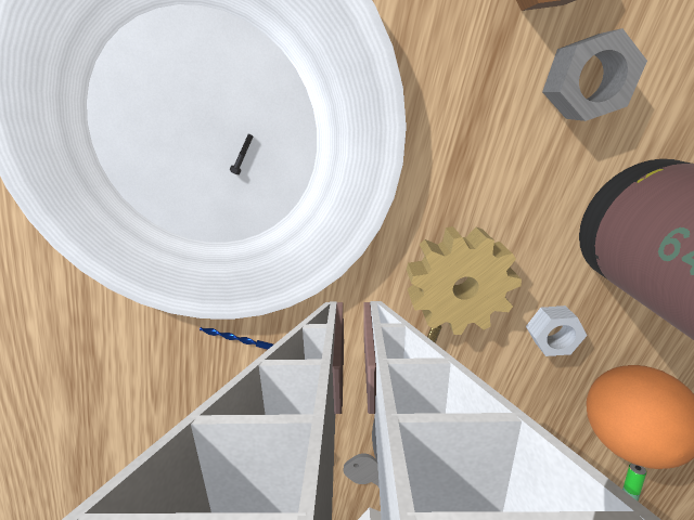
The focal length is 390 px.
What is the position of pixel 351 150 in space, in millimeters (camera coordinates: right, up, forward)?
(2, 52, 186)

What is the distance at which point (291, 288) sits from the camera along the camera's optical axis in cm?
21.1

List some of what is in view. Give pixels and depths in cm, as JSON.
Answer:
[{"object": "bolt", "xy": [241, 156], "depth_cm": 18.9}, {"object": "plate", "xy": [171, 129], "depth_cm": 18.7}, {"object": "gear", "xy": [468, 293], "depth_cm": 21.5}, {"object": "nut", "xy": [614, 80], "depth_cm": 17.7}, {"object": "key", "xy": [362, 469], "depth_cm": 28.2}, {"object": "ball", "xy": [643, 416], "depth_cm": 20.9}]

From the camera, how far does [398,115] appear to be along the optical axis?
0.577 ft

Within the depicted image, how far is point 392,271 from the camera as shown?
22.3 cm

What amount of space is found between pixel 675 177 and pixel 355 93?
0.487ft

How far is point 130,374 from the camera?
249mm

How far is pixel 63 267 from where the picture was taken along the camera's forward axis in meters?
0.219

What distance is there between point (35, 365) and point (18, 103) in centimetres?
16.1

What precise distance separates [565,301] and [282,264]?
16.8 cm

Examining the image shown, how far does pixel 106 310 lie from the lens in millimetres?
231

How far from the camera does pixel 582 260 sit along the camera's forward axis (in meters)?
0.222

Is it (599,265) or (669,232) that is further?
(599,265)

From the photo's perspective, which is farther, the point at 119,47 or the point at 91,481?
the point at 91,481

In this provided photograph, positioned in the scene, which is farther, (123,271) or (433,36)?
(123,271)

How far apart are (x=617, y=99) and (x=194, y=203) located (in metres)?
0.205

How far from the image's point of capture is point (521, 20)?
0.175 metres

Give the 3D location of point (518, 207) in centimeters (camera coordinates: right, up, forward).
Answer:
(9.2, 2.8, 21.0)
